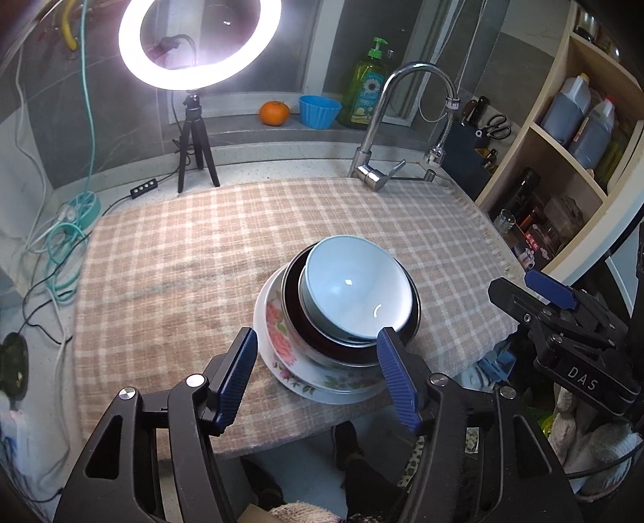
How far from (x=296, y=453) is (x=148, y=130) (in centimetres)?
126.3

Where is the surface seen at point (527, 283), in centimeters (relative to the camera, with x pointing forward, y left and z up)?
(16.6, -19.2, -1.4)

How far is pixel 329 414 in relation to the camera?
0.846 ft

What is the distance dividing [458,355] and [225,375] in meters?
0.385

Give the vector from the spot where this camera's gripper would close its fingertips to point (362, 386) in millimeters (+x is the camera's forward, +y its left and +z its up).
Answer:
(101, -46, -88)

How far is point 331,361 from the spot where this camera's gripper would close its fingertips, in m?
0.087

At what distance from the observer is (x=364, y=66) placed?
0.465 meters

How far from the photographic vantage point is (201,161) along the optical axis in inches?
19.43

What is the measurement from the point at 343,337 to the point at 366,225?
300 mm

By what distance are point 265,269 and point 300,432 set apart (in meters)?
0.225

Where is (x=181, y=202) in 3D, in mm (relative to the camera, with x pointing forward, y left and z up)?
(401, 255, 120)

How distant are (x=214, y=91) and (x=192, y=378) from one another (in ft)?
2.244

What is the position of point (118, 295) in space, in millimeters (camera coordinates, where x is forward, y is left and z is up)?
(273, 290, -41)

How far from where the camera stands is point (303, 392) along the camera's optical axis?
24.3 centimetres

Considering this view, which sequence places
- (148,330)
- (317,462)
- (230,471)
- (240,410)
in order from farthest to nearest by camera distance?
(317,462), (230,471), (148,330), (240,410)

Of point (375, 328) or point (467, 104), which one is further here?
point (467, 104)

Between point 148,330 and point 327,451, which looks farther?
point 327,451

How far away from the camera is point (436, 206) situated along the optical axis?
1.836 ft

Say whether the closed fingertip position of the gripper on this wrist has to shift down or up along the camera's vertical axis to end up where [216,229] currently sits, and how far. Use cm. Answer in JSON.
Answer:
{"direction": "up", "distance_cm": 9.6}

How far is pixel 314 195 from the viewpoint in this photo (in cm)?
47.8

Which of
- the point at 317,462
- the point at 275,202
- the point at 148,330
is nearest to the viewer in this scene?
the point at 148,330

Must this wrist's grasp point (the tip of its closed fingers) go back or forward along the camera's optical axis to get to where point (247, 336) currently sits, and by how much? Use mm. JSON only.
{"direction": "back", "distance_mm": 26}

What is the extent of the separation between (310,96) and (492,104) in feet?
1.900

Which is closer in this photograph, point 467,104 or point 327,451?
point 467,104

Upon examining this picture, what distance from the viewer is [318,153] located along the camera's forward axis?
61.8cm

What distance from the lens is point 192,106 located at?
0.340 m

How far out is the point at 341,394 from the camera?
24.2 cm
